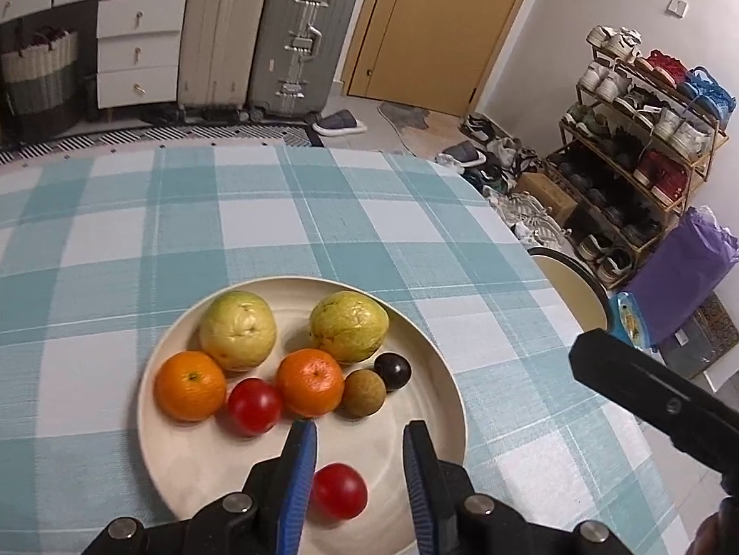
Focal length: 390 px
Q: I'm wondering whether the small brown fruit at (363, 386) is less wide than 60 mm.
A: yes
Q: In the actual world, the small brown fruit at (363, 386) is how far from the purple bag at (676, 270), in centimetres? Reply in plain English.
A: As the crow flies, the small brown fruit at (363, 386) to the purple bag at (676, 270) is 142.2 cm.
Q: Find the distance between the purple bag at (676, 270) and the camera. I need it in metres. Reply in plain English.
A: In this image, the depth of the purple bag at (676, 270) is roughly 1.045 m.
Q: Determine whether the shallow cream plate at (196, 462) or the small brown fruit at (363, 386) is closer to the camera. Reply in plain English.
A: In this photo, of the shallow cream plate at (196, 462) and the small brown fruit at (363, 386), the one closer to the camera is the shallow cream plate.
